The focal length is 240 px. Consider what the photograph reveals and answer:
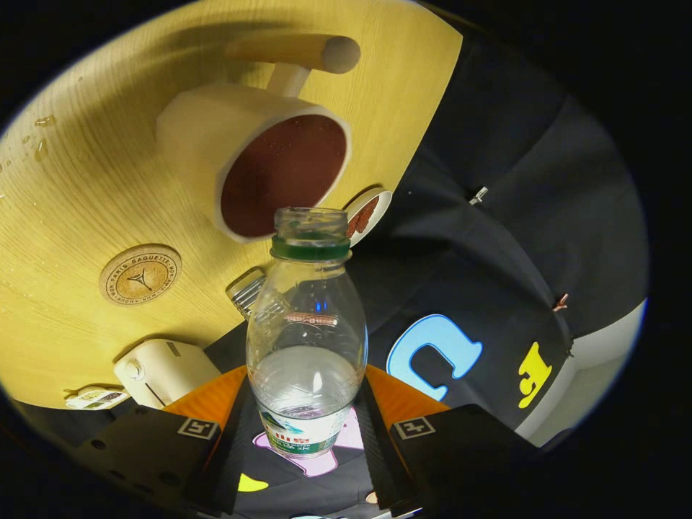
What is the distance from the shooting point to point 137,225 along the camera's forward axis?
5.58 inches

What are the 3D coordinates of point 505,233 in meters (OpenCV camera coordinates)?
(0.684, -0.133, 0.829)

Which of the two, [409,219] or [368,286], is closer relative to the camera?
[368,286]

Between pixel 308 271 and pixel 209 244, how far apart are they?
0.217 metres

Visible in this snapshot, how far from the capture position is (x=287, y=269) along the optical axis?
0.305ft

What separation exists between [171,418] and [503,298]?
1029mm

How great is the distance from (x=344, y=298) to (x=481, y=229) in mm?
985

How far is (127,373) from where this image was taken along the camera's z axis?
0.181 metres

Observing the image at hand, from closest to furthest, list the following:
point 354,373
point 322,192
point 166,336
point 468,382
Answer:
1. point 354,373
2. point 322,192
3. point 166,336
4. point 468,382

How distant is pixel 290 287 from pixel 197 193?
6.1 cm

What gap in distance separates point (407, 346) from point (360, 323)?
0.619m

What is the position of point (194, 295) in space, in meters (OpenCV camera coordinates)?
(-0.221, 0.061, 0.294)

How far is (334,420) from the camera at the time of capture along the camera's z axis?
3.84 inches

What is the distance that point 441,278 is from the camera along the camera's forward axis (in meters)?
0.768

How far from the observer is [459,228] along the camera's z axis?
89.7 centimetres

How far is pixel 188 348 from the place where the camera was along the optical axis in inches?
12.48

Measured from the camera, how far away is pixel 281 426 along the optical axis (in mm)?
92

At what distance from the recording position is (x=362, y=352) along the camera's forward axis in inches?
4.09

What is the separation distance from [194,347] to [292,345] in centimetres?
39.1

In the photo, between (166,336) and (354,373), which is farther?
(166,336)

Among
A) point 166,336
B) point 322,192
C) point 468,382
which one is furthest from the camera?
point 468,382

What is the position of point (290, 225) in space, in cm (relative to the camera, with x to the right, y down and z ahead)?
(-2.1, -1.5, 8.9)

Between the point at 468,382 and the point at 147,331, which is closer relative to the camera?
the point at 147,331
